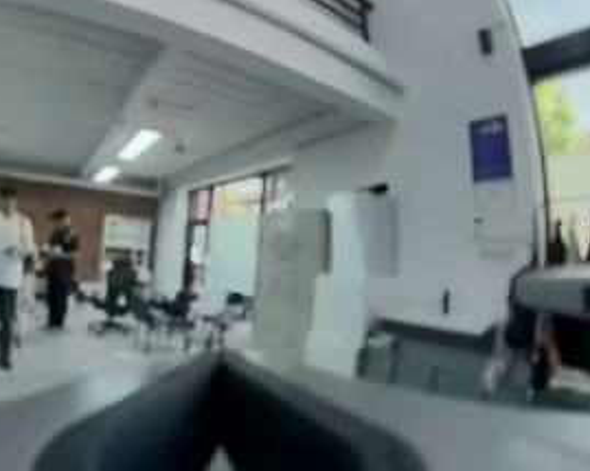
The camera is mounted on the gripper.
Prompt: Which has the larger depth value, the point at <123, 353> or the point at <165, 334>?
Response: point at <165, 334>

Prompt: The point at <5, 77> is how far from the camera (meters)? Just the number.
Response: 2.06

Prompt: What's the z-distance of the point at <273, 31> from the camera (meters)? Just the number.
Response: 1.86

Prompt: Depth reading at the point at <60, 42> (meters)? Just the number.
Response: 1.76

Prompt: Tell me how far into the scene the point at <36, 375> sits, measured from the camera. In meters, please. Just the number.
Response: 0.78

Prompt: In this image, is the point at <297, 132> over 6.5 meters away from the camera?
Response: no

